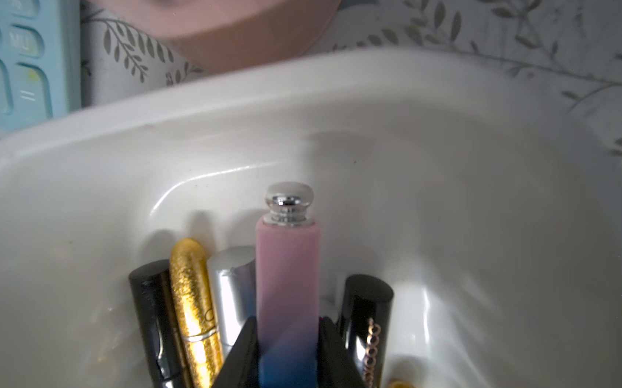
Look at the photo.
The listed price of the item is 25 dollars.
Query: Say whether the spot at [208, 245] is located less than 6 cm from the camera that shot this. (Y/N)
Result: N
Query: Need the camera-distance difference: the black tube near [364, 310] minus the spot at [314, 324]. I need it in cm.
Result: about 2.1 cm
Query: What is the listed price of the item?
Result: The listed price of the item is 25 dollars.
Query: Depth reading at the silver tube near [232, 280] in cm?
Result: about 9.8 cm
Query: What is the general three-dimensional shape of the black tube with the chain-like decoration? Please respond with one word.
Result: Cylinder
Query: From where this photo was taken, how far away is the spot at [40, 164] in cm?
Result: about 5.8 cm
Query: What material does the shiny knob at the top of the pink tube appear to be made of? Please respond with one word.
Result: Metal
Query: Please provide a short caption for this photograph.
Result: Cosmetic-style tubes in a white container
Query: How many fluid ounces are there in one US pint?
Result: 16 fluid ounces
